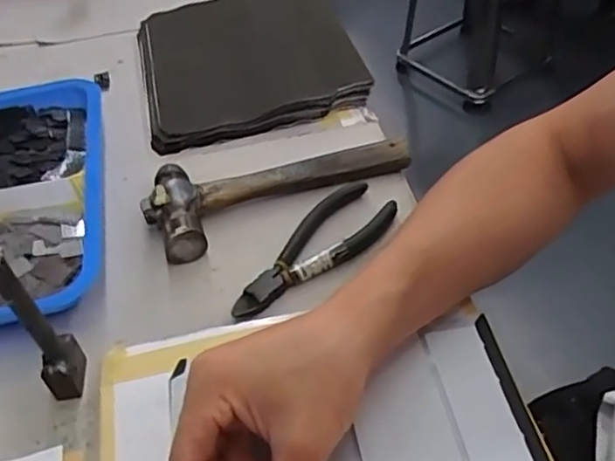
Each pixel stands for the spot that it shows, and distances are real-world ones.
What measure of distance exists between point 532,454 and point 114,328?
273mm

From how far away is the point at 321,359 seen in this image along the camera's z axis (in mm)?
304

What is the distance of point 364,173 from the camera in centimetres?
49.6

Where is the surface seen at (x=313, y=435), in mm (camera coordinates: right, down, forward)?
(3, 98, 294)

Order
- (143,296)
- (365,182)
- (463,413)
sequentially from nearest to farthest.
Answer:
(463,413)
(143,296)
(365,182)

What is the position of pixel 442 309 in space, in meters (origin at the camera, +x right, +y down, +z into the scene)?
(0.082, 0.048, 0.376)

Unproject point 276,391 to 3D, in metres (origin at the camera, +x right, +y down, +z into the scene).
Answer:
(-0.015, 0.077, 0.295)

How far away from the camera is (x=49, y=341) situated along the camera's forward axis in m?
0.362

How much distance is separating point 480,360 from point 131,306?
0.787 feet

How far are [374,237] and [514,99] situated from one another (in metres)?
1.366

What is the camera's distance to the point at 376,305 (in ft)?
1.064

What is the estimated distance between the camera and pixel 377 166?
0.497 m

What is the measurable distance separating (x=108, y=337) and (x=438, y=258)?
22.5 centimetres

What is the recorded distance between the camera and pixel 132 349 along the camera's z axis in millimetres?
397

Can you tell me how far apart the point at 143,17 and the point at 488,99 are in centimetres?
115.4

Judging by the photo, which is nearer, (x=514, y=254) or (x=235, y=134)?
(x=514, y=254)

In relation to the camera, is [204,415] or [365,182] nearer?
[204,415]

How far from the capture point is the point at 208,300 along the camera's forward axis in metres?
0.435

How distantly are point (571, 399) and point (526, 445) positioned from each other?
9.82 inches

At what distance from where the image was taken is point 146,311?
0.433 meters

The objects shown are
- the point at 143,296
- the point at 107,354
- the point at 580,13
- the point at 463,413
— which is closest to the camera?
the point at 463,413

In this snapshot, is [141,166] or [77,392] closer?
[77,392]

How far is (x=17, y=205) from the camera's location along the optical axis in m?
0.485
